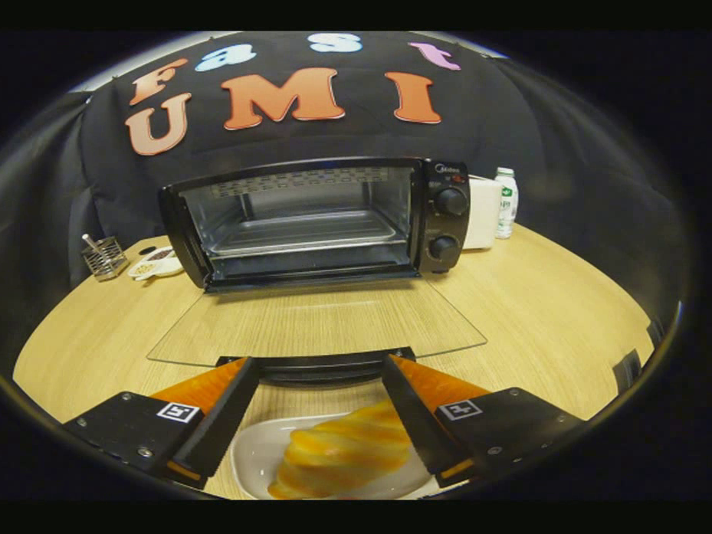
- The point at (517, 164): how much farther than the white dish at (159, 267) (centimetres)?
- 36.3 centimeters
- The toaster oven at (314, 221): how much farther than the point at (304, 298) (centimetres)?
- 8.4 centimeters
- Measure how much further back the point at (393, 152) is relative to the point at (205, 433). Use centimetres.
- 68.4 centimeters
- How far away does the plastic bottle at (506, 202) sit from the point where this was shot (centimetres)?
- 43.2 centimeters
